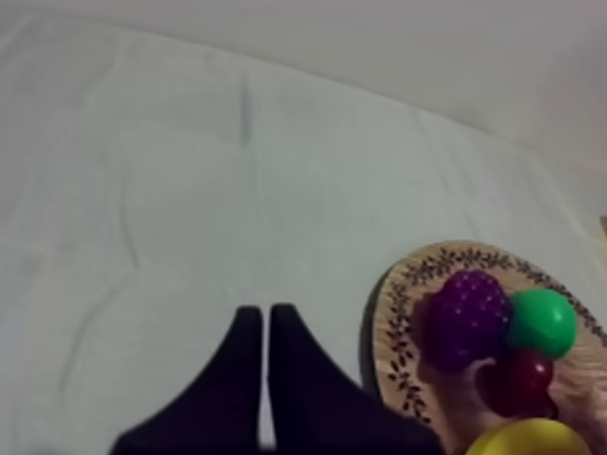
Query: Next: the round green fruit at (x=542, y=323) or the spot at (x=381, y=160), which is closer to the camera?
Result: the round green fruit at (x=542, y=323)
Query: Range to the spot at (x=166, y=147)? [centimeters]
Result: 45.2 cm
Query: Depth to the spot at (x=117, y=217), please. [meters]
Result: 0.370 m
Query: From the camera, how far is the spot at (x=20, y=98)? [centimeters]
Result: 43.3 cm
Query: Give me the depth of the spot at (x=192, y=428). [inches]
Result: 2.8 in
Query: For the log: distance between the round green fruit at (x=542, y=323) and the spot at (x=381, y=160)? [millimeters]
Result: 273 mm
